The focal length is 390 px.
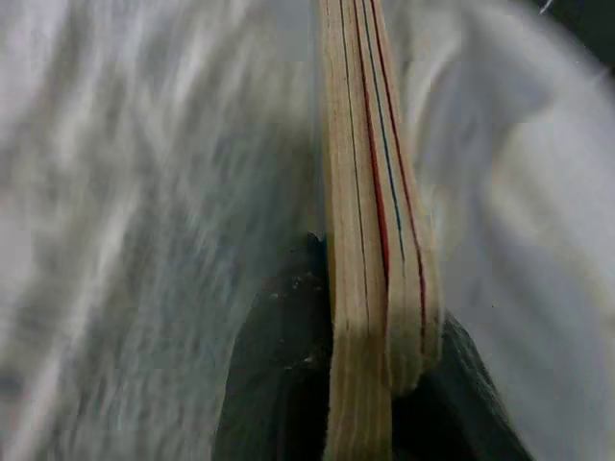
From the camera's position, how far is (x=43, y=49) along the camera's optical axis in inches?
5.74

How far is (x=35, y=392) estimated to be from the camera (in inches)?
4.17

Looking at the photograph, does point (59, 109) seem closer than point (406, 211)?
No

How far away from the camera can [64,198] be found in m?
0.131

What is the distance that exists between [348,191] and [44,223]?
10.8 centimetres

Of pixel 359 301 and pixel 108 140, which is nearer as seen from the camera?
pixel 359 301

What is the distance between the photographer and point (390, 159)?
70 mm

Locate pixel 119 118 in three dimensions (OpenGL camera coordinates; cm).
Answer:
(-7.7, 4.5, -15.7)

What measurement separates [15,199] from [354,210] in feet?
0.375

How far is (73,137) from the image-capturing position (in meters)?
0.141

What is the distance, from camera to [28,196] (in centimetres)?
12.4

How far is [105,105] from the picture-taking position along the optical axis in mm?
154

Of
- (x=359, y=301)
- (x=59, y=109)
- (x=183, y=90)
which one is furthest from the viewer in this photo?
(x=183, y=90)

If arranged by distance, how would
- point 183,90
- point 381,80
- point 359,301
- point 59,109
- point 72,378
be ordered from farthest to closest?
point 183,90 > point 59,109 > point 72,378 > point 381,80 > point 359,301

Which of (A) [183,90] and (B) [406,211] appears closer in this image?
(B) [406,211]

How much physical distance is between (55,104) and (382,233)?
138 millimetres

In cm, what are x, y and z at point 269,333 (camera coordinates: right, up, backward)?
(-0.7, -1.7, -6.3)

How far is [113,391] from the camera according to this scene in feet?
0.383

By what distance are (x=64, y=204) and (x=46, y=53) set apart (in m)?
0.062

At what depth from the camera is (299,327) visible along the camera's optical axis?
0.062 m

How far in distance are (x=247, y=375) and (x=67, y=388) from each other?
81mm

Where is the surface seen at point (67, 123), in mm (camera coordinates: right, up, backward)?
(-89, 39, -142)

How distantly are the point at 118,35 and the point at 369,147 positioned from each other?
0.152 meters
